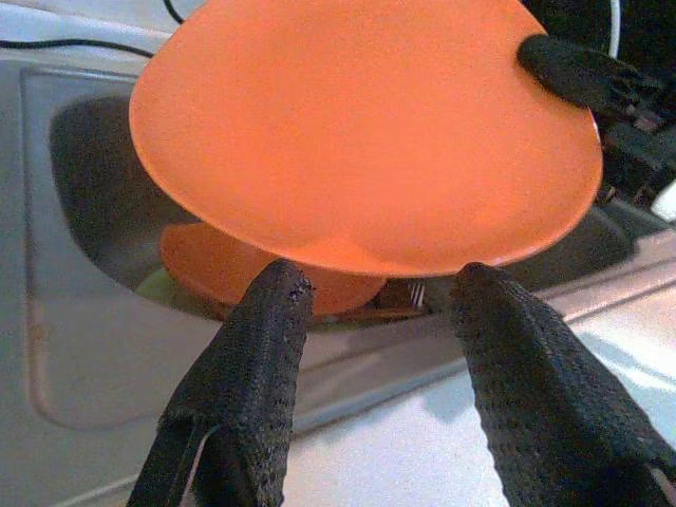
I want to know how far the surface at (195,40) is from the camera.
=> approximately 22.9 cm
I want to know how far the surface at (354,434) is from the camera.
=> approximately 14.5 cm
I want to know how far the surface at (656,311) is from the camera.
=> approximately 27.5 cm
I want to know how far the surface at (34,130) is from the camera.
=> approximately 27.0 cm
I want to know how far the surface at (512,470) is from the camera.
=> approximately 6.9 cm
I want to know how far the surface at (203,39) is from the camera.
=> approximately 22.9 cm
